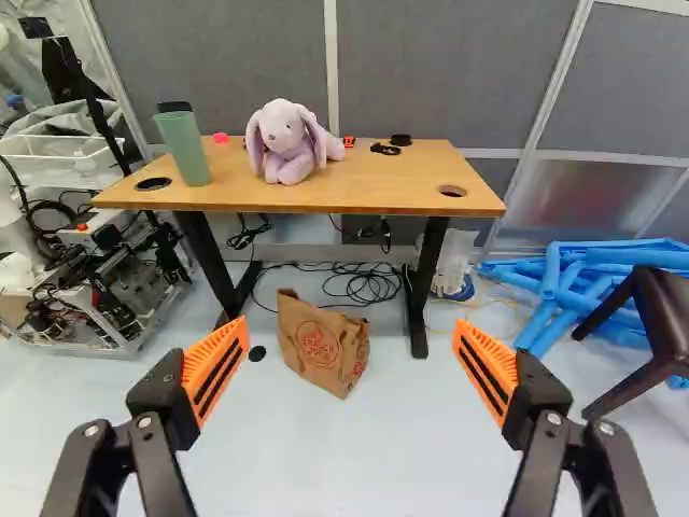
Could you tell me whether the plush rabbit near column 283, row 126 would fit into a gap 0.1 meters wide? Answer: nope
